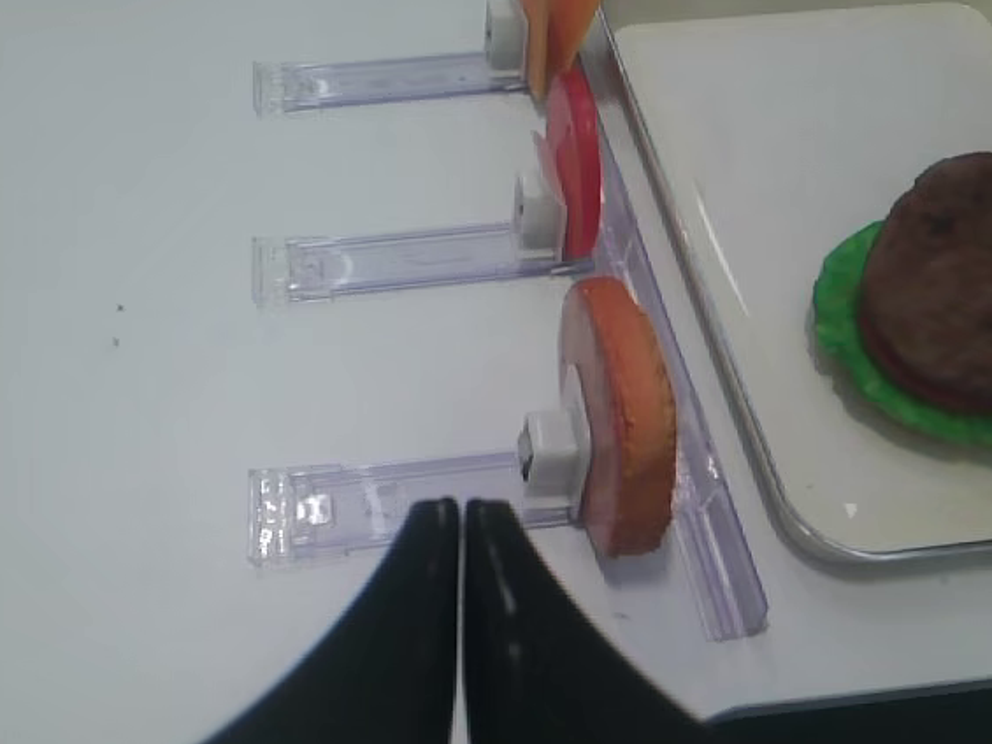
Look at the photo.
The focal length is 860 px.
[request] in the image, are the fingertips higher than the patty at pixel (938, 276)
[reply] no
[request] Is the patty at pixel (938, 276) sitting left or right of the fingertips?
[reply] right
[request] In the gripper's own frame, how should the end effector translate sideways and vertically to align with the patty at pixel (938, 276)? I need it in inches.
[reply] 7.3 right, 1.2 down
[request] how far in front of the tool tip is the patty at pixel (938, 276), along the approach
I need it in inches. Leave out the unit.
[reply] 8.4
